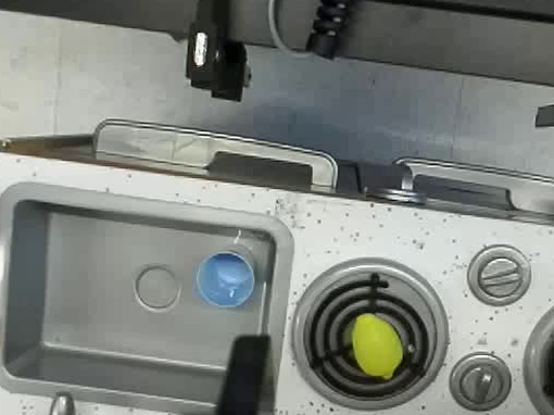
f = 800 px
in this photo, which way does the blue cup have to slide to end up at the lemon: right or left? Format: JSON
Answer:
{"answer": "right"}
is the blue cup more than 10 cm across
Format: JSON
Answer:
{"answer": false}
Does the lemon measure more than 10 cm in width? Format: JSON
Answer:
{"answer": false}
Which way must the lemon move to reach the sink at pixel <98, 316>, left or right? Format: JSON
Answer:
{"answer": "left"}
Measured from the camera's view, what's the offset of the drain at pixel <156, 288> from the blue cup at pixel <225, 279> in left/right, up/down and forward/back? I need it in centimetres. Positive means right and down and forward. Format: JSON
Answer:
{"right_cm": -7.6, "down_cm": 0.9, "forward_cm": 7.3}
